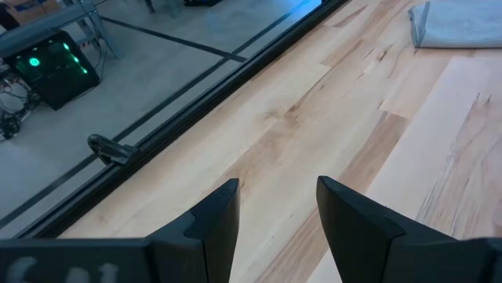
Prompt: If the robot picked up the grey cloth at pixel (452,23), would it need to carry it left or right to reach the black frame rail at pixel (51,224)?
Response: left

Prompt: In this photo, would you say the grey cloth at pixel (452,23) is down or up from the black frame rail at pixel (51,224)?
Response: up

Prompt: Does a forward move of 30 inches take the gripper's fingertips past the grey cloth at pixel (452,23)? (Y/N)
Response: Y

